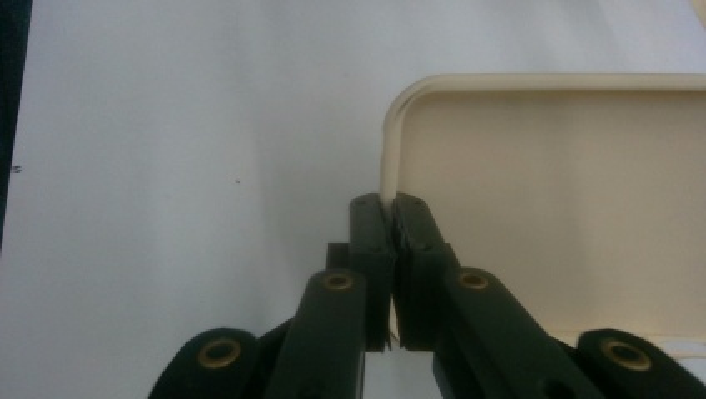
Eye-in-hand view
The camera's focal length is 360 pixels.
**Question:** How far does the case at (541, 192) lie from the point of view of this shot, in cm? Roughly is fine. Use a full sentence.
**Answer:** The camera sees the case at (541, 192) at a depth of 13 cm.

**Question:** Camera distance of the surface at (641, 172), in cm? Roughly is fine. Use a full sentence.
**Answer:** The surface at (641, 172) has a depth from the camera of 12 cm.

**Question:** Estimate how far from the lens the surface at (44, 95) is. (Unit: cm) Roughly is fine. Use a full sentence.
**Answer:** From where the picture was taken, the surface at (44, 95) is about 15 cm away.

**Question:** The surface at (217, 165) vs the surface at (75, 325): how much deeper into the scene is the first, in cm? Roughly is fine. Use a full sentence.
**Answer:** Along the depth axis, the surface at (217, 165) lies beyond the surface at (75, 325) by 3 cm.

